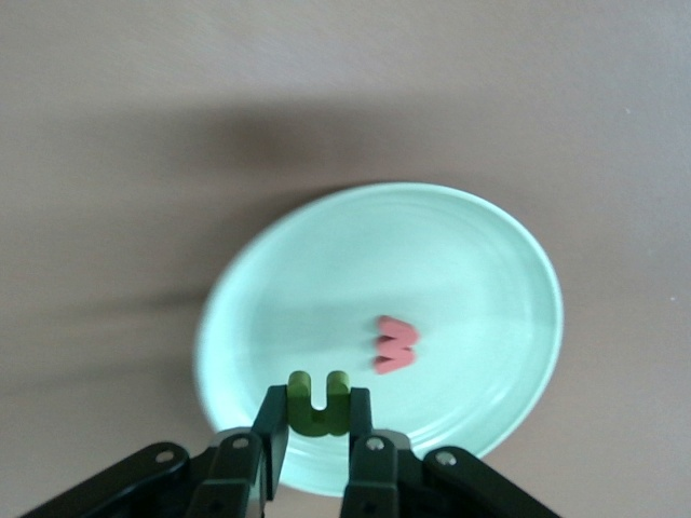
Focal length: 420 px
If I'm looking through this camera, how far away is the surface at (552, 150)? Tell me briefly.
Roughly 220 millimetres.
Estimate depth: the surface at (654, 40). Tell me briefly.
206 millimetres or so.
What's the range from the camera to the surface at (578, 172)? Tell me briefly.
Depth: 227 millimetres.
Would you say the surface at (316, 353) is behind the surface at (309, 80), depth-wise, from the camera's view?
yes
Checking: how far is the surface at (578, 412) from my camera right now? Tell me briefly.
Approximately 296 millimetres.
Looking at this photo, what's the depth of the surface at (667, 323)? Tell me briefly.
The camera is 277 millimetres from the surface at (667, 323).
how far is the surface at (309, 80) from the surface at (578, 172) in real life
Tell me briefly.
My estimate is 152 millimetres.
